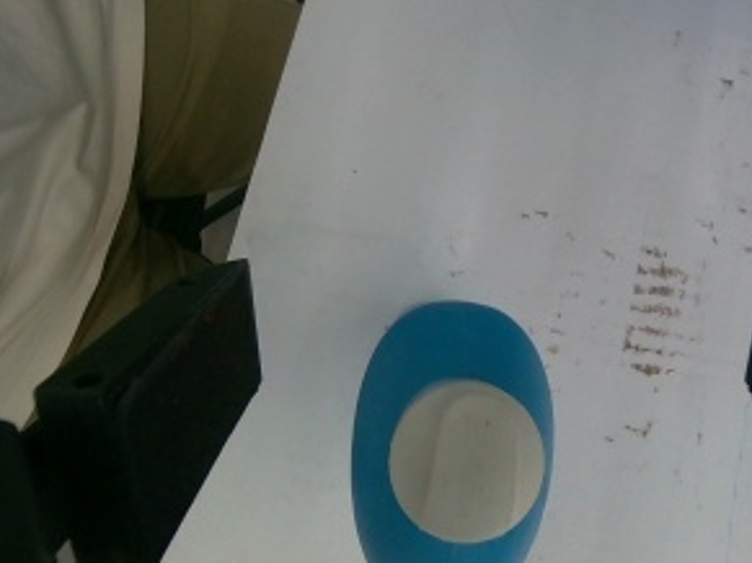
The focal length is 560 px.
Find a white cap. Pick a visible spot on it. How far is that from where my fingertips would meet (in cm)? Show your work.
Where the fingertips would meet: at (493, 285), depth ~ 11.2 cm
White cap: at (466, 455), depth ~ 10.9 cm
Forward = object depth - fingertip depth = 10.9 - 11.2 = -0.3 cm
Right of the fingertips ~ -0.5 cm
Down from the fingertips ~ 3.3 cm
Distance = sqrt(forward**2 + right**2 + down**2) = sqrt((-0.3)**2 + (-0.5)**2 + 3.3**2) = 3.4 cm
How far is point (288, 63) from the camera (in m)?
0.322
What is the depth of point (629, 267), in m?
0.320
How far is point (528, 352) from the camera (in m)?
0.150
